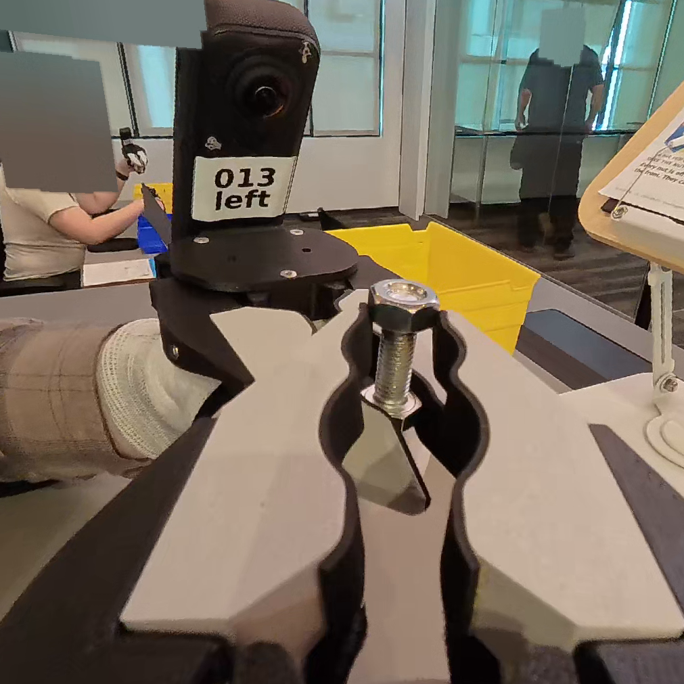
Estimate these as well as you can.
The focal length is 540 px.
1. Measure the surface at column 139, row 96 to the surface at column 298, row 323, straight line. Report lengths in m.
5.351 m
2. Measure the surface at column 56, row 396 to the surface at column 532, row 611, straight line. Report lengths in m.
0.303 m
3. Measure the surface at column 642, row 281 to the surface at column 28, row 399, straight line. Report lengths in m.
4.429 m
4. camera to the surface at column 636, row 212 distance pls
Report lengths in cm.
38.9 cm
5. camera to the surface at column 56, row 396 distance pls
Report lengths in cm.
31.1 cm
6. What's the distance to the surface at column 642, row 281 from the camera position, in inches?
155.4 in
